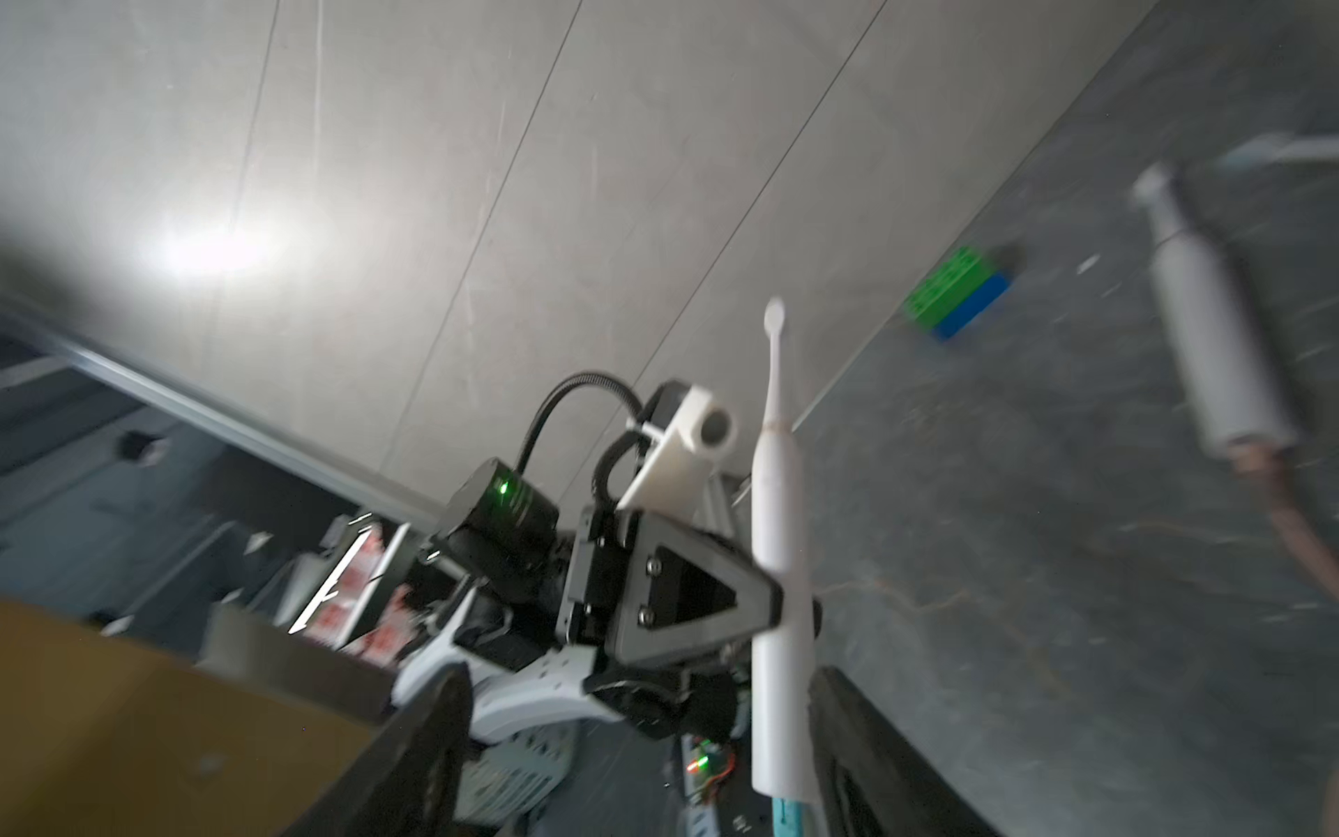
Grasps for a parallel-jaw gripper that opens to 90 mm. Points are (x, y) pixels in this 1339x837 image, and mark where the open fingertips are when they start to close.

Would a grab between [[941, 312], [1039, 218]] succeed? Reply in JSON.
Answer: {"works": false, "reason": "finger_hits_object"}

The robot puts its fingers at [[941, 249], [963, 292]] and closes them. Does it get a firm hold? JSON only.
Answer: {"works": false, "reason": "finger_hits_object"}

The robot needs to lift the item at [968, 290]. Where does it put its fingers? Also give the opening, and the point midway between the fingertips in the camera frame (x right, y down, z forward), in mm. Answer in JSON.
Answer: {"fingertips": [[916, 335], [1003, 257]], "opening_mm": 82, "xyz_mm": [272, -98, 406]}

